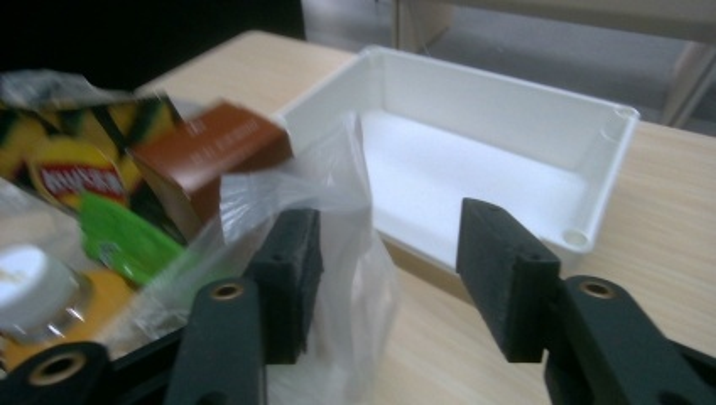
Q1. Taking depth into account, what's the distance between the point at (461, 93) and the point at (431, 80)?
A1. approx. 40 millimeters

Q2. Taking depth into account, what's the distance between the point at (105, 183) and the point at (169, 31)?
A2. approx. 1331 millimeters

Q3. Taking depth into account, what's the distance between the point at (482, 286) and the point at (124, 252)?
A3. approx. 181 millimeters

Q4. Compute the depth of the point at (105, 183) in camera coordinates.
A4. approx. 207 millimeters

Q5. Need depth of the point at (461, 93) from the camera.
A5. approx. 417 millimeters

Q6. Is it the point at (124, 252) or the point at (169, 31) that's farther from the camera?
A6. the point at (169, 31)

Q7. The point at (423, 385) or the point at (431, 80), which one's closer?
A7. the point at (423, 385)

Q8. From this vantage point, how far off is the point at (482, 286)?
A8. approx. 86 millimeters

